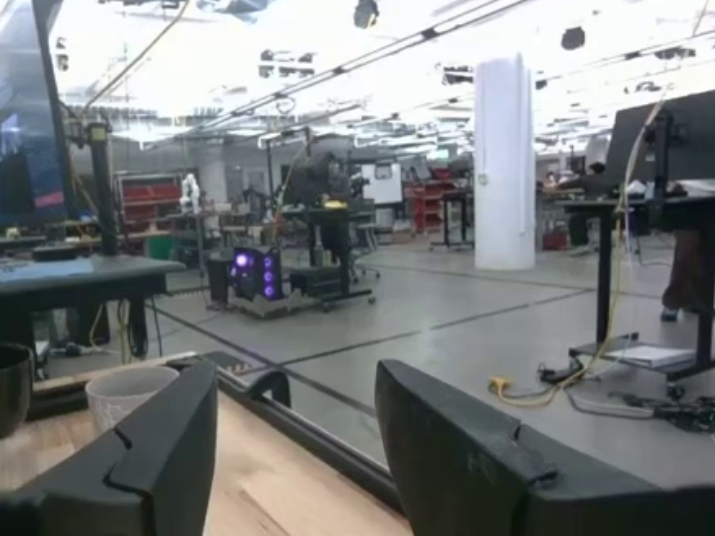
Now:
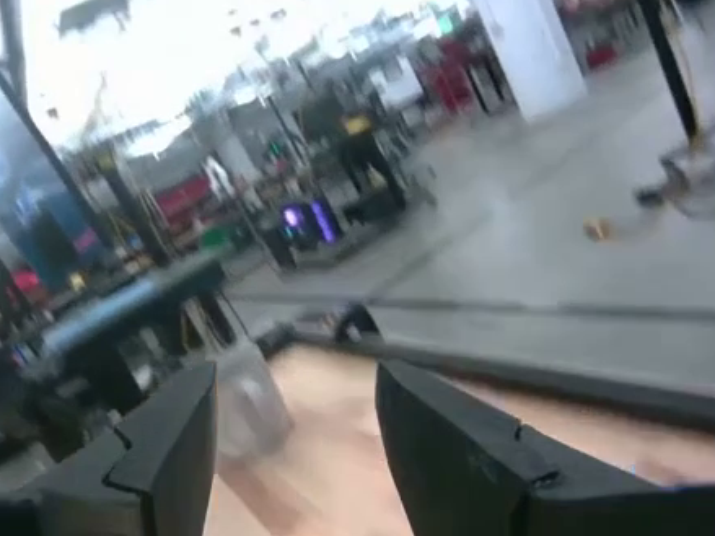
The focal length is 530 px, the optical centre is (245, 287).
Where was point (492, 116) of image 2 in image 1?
[450, 249]
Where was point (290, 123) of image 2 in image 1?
[276, 174]
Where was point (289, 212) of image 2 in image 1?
[241, 254]
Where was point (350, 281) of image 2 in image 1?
[271, 341]
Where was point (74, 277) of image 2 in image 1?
[12, 226]
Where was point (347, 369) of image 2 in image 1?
[246, 424]
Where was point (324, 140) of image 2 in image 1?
[301, 204]
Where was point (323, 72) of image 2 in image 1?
[324, 143]
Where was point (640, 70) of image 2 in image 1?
[582, 266]
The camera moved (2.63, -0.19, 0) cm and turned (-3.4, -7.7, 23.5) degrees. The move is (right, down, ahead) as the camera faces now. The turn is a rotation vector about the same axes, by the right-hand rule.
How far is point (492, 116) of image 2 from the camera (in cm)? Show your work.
Same point in image 1: (450, 249)
Lens distortion: small
Corrected for the turn = (450, 249) rotated by (3.4, 7.7, -23.5) degrees = (496, 115)
Disparity in x = 496 - 492 = 4 px, too small to triangulate
Depth by eye ≈ 595.0 cm
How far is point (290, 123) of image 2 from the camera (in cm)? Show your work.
Same point in image 1: (276, 174)
Lens distortion: small
Corrected for the turn = (276, 174) rotated by (3.4, 7.7, -23.5) degrees = (292, 122)
Disparity in x = 292 - 290 = 2 px, too small to triangulate
Depth by eye ≈ 525.5 cm
